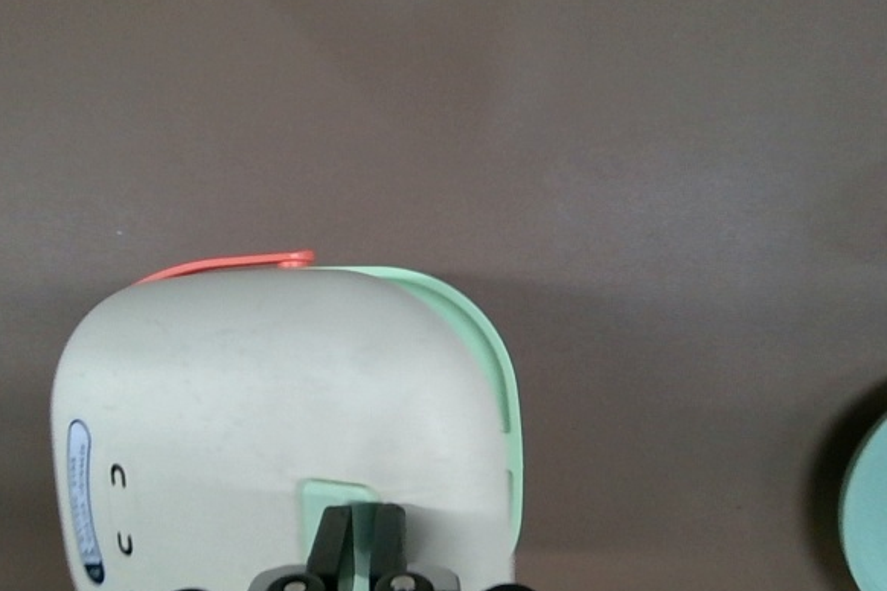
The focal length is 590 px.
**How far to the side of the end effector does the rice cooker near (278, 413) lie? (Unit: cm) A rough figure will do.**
3 left

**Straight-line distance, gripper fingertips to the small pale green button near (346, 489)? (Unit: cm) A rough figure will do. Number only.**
1

